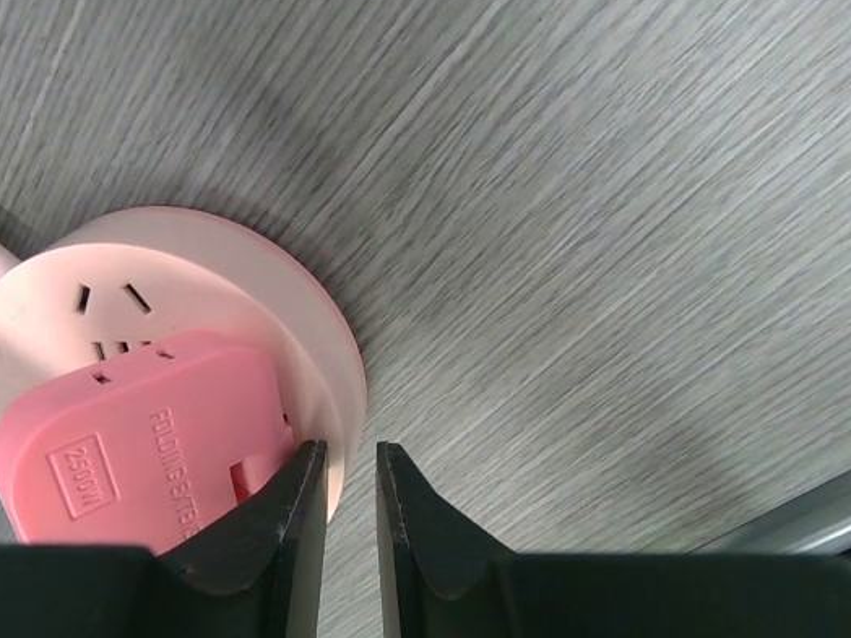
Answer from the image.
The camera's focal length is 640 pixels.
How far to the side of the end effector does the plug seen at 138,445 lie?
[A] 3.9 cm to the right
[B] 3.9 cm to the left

B

